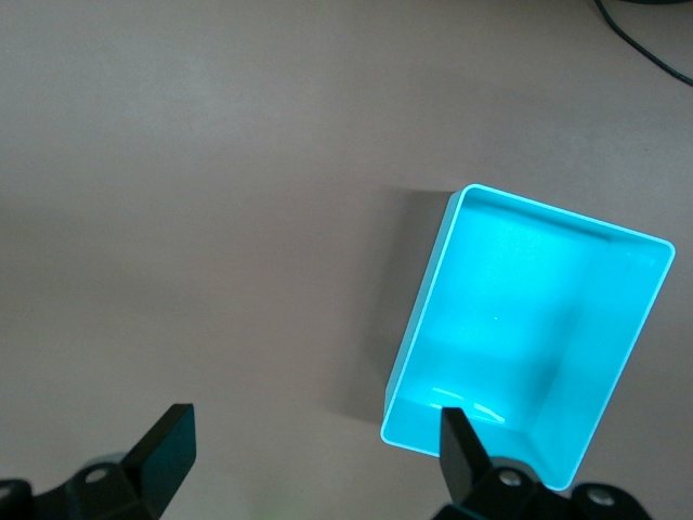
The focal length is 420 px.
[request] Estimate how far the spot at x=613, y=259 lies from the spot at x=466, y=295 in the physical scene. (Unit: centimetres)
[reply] 18.9 centimetres.
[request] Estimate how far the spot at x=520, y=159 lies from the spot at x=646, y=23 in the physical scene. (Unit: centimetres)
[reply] 20.9 centimetres.
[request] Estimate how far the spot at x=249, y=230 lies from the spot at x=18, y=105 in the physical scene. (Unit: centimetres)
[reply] 34.0 centimetres.
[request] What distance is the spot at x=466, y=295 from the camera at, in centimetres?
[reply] 56.8 centimetres.
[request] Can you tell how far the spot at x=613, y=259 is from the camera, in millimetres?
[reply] 531 millimetres.
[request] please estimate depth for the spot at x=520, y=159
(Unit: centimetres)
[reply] 53.2 centimetres.
